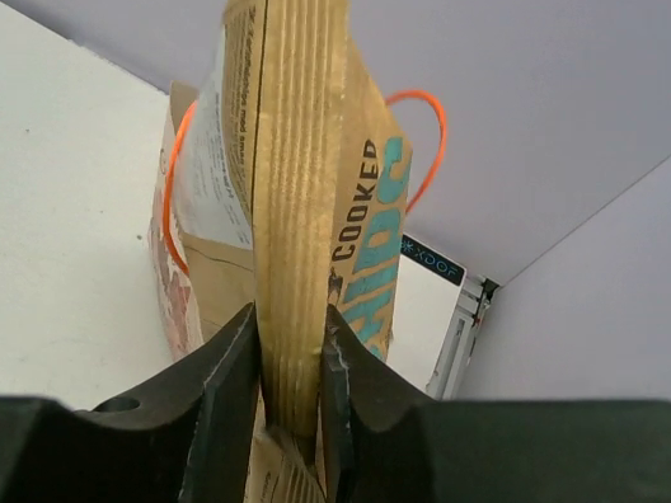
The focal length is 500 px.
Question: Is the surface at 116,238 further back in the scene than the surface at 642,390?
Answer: yep

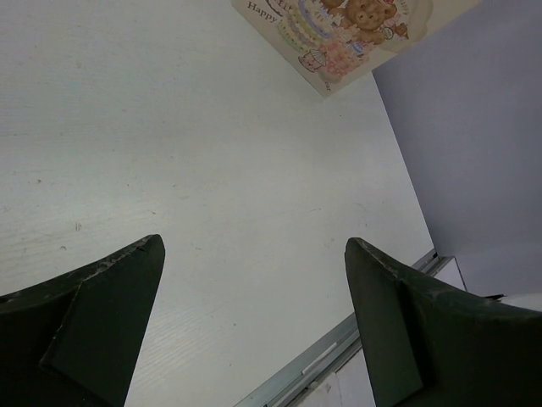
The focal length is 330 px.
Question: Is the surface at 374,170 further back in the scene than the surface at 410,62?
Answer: nope

